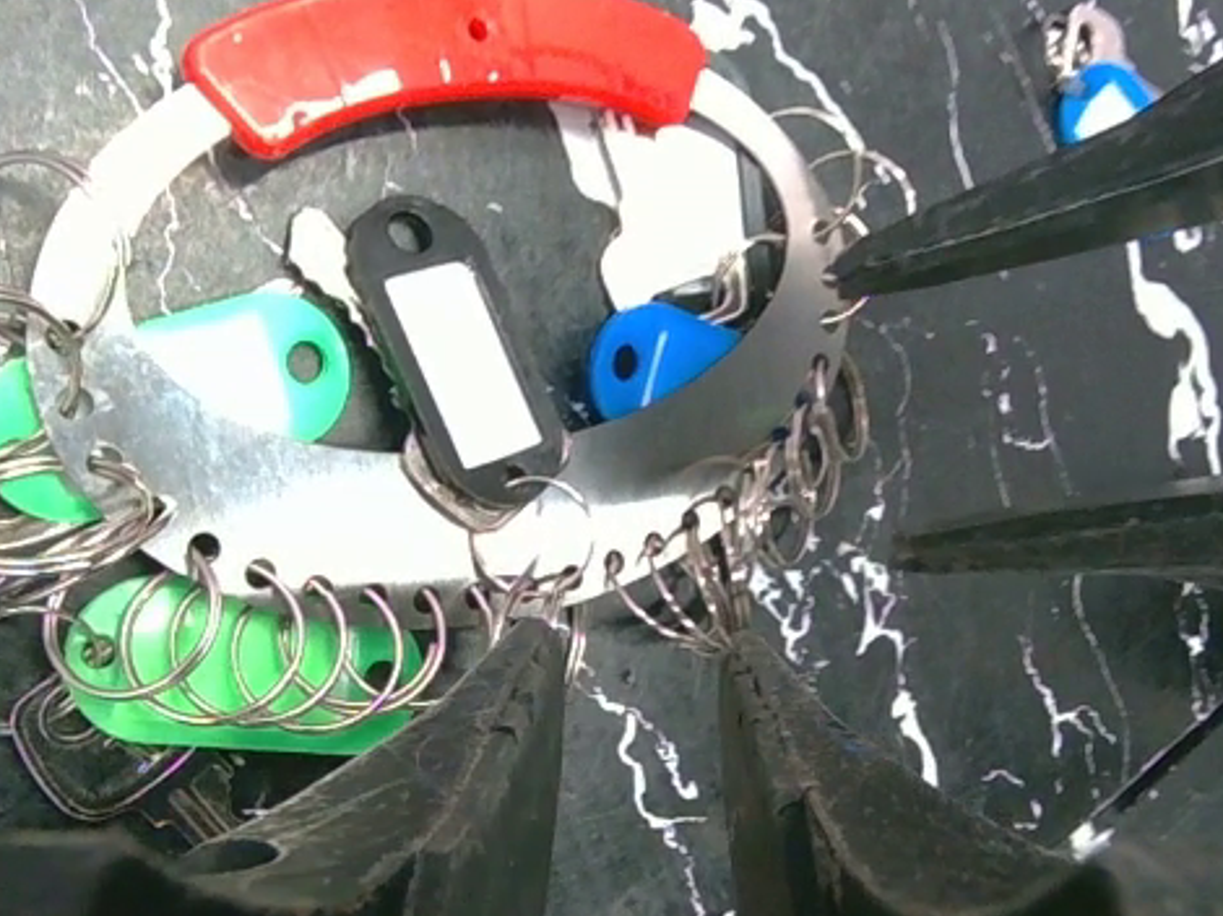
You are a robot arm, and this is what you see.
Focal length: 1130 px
Which side of the blue key at 654,344, left or right, should a spoon go if it must sit between the blue key at 654,344 and the green key at 248,350 in the picture? left
Which side of the image has the green key at 248,350 in it, right or left? left
